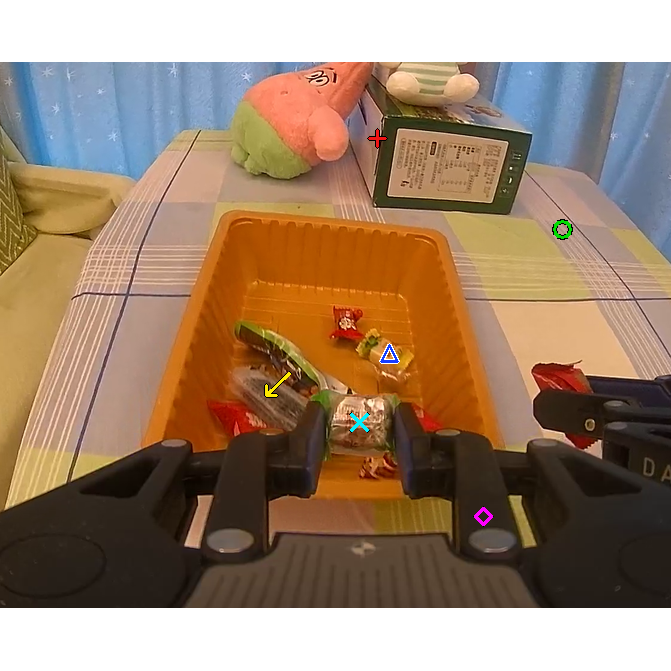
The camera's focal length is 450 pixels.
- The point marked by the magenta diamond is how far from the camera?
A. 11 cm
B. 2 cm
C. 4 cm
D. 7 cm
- D
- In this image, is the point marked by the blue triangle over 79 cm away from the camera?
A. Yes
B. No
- B
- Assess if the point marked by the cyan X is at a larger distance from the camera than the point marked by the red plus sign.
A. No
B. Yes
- A
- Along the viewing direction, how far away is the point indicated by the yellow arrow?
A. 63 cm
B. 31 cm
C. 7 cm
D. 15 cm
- B
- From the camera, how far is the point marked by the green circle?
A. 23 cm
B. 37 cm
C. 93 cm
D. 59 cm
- D
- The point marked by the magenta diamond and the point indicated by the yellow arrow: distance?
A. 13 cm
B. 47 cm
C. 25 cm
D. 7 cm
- C
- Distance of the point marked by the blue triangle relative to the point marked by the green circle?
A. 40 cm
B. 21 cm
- A
